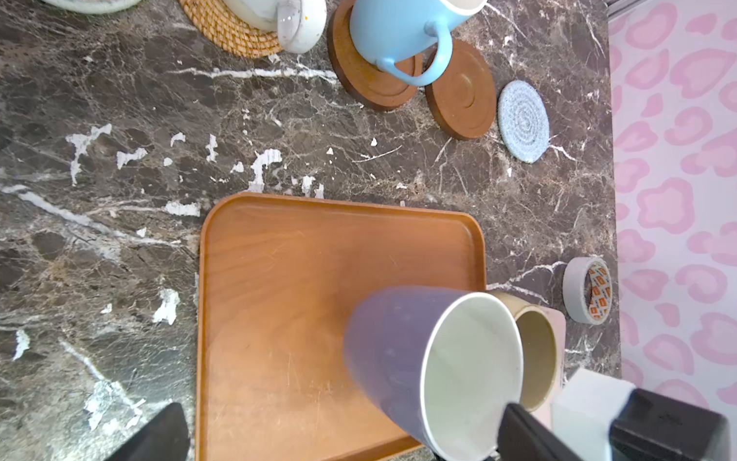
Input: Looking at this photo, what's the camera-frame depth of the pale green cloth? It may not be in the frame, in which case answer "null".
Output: null
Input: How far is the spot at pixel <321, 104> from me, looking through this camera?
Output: 306 millimetres.
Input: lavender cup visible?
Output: Yes.
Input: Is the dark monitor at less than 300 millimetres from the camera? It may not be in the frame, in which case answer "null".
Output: null
